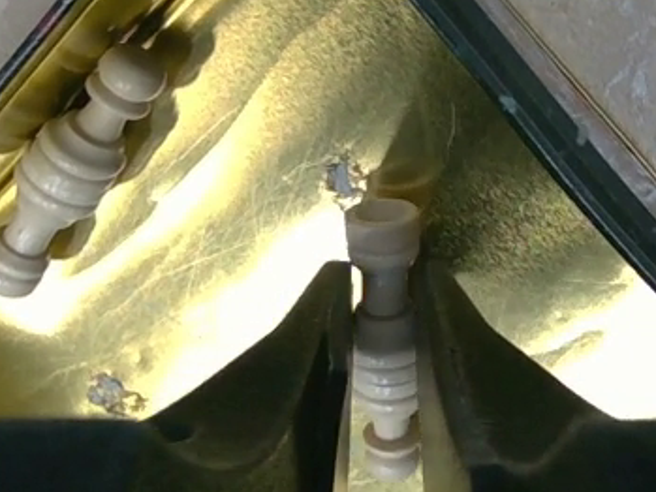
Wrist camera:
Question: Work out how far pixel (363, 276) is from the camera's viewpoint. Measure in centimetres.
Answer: 14.1 centimetres.

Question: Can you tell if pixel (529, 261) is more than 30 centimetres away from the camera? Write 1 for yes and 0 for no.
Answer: 0

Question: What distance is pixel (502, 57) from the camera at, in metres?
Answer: 0.095 metres.

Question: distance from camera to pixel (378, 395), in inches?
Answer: 5.7 inches.

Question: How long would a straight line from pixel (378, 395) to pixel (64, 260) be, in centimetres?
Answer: 7.5 centimetres.

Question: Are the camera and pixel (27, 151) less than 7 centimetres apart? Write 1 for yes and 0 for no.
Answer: 0

